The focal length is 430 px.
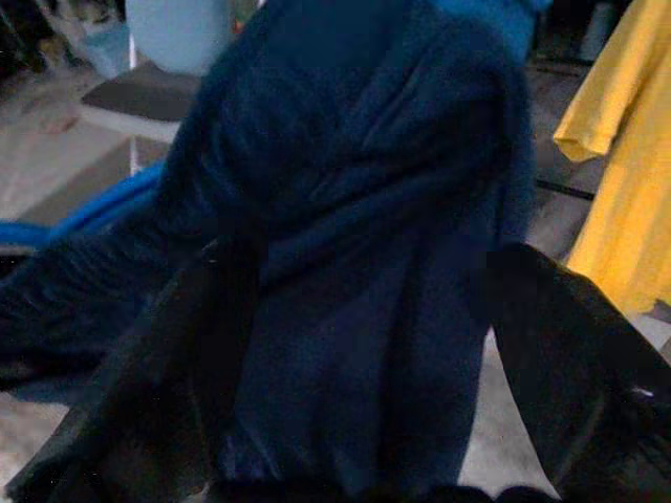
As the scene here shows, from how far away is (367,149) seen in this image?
9.3 centimetres

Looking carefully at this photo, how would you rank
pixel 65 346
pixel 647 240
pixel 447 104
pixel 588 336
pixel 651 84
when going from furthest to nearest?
pixel 647 240 → pixel 651 84 → pixel 65 346 → pixel 447 104 → pixel 588 336

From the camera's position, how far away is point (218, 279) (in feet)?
0.244

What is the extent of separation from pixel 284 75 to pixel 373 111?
0.020 meters

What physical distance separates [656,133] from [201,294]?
0.622 meters

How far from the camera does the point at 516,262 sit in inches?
3.43

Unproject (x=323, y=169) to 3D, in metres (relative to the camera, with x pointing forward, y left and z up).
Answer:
(0.096, 0.003, 0.018)

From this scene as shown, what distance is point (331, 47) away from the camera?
0.282ft

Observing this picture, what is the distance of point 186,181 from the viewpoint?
3.57 inches

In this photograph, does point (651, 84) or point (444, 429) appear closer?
point (444, 429)

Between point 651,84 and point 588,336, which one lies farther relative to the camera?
point 651,84

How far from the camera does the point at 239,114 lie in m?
0.088

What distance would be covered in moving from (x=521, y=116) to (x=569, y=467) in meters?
0.066

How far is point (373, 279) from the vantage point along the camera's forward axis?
0.110 meters

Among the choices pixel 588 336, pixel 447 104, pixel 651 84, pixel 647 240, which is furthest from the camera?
pixel 647 240

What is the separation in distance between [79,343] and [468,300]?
0.105 metres

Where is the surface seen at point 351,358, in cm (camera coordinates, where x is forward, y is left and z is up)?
(11.3, -0.5, -3.0)

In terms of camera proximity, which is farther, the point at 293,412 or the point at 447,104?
the point at 293,412

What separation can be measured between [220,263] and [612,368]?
0.065 meters

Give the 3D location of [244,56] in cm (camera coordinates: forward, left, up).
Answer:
(8.6, 1.8, 3.9)

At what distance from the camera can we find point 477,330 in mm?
106

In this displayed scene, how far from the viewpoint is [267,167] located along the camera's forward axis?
3.71 inches

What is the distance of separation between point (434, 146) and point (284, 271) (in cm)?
4.7
